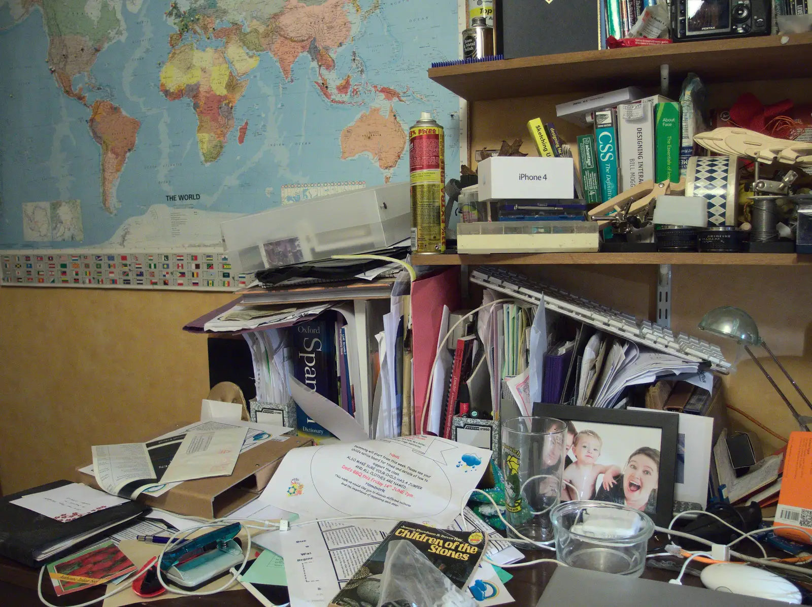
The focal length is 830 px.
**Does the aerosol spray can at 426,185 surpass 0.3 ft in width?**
no

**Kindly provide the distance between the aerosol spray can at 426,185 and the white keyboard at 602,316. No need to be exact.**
about 1 ft

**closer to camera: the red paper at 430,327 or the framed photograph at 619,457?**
the framed photograph

